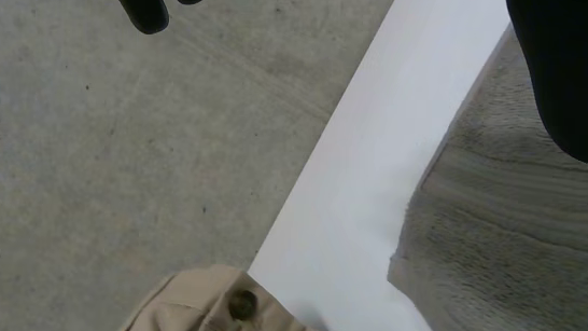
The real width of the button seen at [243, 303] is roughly 0.019 meters.
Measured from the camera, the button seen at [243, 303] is 0.268 meters away.
